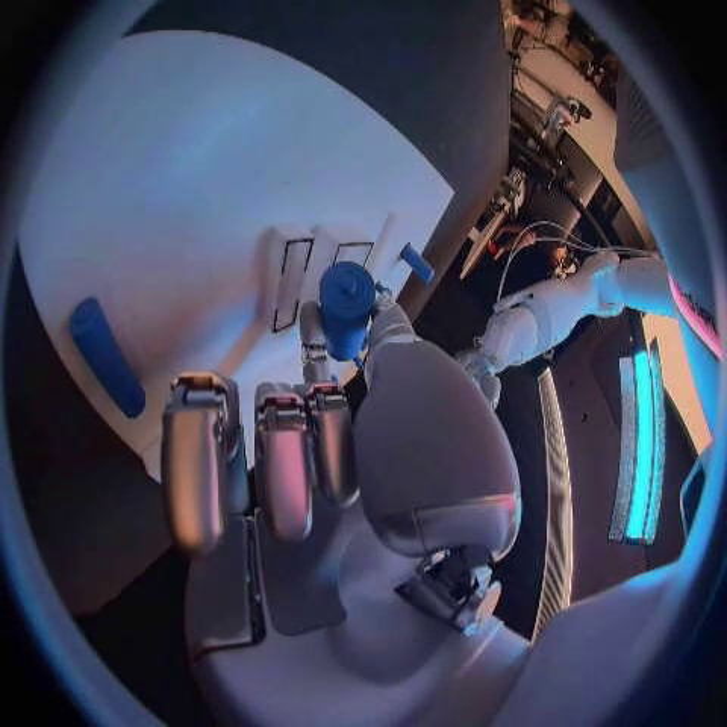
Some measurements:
(1) How far away from the viewer does the point at (x=203, y=274) sit? Measure in m. Just the number.
Solution: 0.076
(2) How far away from the viewer does the point at (x=232, y=212) sit? Measure in m. Just the number.
Solution: 0.070
(3) How far away from the viewer does the point at (x=503, y=333) sit? Measure in m. Just the number.
Solution: 0.319
(4) How far away from the viewer does the point at (x=373, y=146) sit? Measure in m. Just the number.
Solution: 0.103
